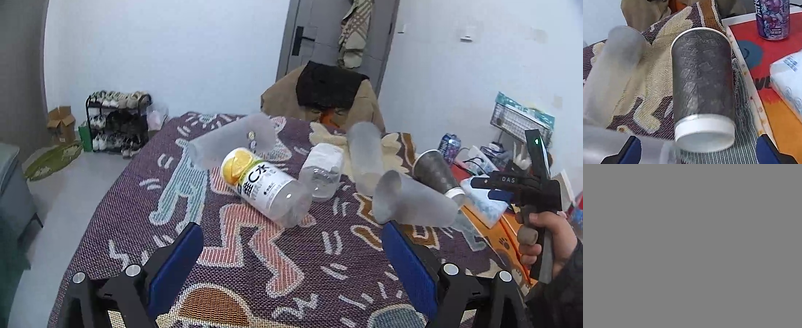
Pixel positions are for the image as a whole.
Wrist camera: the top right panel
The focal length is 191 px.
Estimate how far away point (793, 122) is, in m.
0.21
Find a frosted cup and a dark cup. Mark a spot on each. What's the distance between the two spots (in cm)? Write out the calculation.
Frosted cup: at (598, 152), depth ≈ 16.8 cm
Dark cup: at (702, 87), depth ≈ 19.1 cm
Gap across the image ≈ 12.6 cm
Depth gap = 19.1 - 16.8 = 2.3 cm
Total distance = sqrt(gap across the image^2 + depth gap^2) = sqrt(12.6^2 + 2.3^2) = 12.8 cm
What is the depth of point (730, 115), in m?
0.18
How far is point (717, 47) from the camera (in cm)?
22.2
